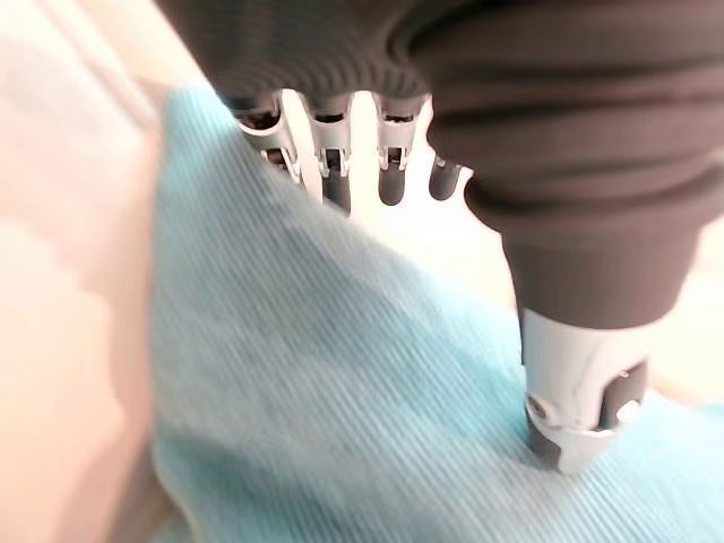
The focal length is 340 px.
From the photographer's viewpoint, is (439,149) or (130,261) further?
(130,261)

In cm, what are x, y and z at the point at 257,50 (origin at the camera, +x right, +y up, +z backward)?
(-2.3, 4.6, -6.9)

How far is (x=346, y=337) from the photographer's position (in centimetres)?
12.2

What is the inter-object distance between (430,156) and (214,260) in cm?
11.5

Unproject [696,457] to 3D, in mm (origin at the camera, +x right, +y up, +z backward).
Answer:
(94, -51, -96)

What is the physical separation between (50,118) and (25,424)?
0.083m

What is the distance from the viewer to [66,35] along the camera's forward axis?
9.9 centimetres

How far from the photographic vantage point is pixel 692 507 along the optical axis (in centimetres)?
10.6

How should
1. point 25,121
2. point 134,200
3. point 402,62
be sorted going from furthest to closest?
point 134,200 → point 25,121 → point 402,62

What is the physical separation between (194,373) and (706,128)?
0.456 feet

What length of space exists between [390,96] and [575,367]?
0.246 ft

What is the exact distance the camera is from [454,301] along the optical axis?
0.404ft

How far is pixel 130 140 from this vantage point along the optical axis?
4.43 inches

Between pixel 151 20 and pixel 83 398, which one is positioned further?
pixel 151 20

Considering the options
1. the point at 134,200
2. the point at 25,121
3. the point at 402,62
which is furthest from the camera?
the point at 134,200

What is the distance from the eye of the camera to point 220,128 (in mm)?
129

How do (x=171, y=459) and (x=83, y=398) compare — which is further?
(x=171, y=459)

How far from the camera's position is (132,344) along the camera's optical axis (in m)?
0.106

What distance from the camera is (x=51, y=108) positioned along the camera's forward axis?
95 mm

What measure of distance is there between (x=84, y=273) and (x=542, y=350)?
12.3 cm

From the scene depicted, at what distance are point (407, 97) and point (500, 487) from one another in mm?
114

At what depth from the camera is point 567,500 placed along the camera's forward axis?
0.105m

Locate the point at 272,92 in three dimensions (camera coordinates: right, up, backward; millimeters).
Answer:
(-26, 49, -89)
